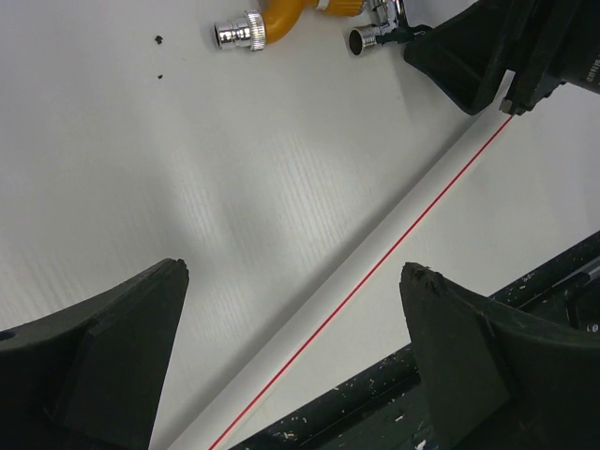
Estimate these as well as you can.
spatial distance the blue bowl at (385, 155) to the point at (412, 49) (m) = not in view
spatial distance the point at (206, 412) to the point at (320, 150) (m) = 0.195
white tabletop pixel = (188, 169)
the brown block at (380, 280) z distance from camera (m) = not visible
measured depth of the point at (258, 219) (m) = 0.249
